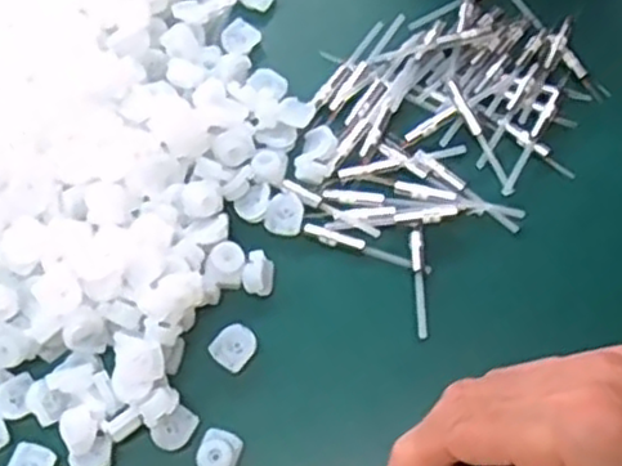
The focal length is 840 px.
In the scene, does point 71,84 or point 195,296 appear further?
point 71,84

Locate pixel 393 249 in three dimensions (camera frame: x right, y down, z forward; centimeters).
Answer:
(3.7, 0.7, 38.0)

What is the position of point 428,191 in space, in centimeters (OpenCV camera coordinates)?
(5.4, -1.9, 38.8)

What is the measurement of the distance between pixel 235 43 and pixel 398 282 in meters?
0.153

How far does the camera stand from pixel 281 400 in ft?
1.188

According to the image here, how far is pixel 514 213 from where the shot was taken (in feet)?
1.270

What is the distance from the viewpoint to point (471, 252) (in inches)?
15.15

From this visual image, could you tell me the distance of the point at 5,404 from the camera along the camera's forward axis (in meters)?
0.355

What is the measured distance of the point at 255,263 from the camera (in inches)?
14.62

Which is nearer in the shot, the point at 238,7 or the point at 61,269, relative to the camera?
the point at 61,269

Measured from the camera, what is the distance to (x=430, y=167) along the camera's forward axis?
39.6cm

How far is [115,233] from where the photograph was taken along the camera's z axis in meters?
0.362

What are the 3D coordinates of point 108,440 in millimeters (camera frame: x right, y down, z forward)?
(-82, 85, 345)

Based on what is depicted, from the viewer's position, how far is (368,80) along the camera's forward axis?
1.373 feet

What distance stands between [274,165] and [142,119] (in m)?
0.064

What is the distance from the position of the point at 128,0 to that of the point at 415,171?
0.534ft

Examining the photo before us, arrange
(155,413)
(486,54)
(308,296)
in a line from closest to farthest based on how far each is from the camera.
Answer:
1. (155,413)
2. (308,296)
3. (486,54)

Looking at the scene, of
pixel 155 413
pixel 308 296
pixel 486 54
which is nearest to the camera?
pixel 155 413

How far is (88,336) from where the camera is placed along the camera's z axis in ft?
1.177

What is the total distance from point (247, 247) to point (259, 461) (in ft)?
0.311

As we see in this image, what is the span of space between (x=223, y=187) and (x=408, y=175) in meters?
0.087

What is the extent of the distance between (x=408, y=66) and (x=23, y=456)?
249 mm

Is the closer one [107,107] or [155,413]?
[155,413]
